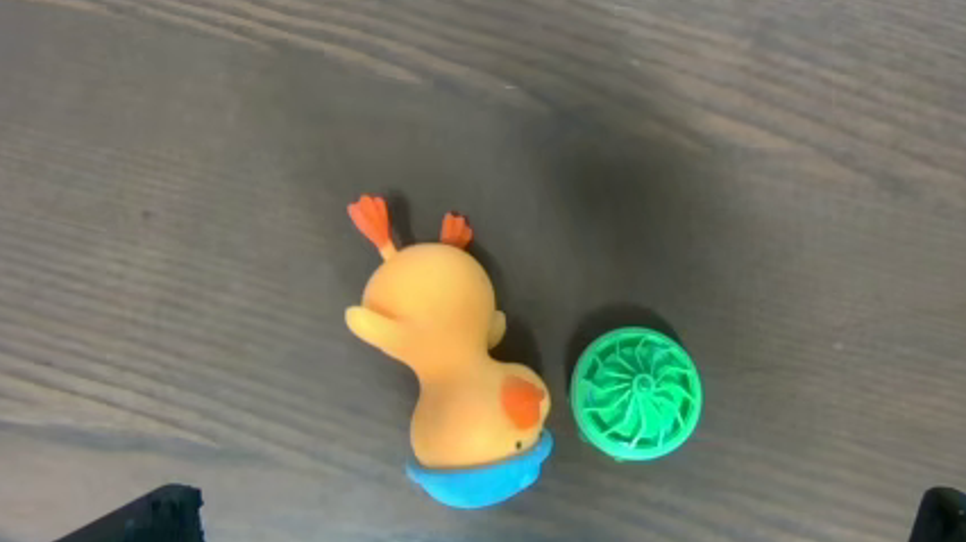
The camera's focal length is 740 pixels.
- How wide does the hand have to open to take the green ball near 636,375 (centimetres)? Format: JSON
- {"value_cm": 5.1}
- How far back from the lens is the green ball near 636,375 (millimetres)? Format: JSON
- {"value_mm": 286}
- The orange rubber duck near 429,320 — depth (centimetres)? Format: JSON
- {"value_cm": 27.0}
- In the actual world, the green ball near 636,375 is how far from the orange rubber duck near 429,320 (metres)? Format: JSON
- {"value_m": 0.082}
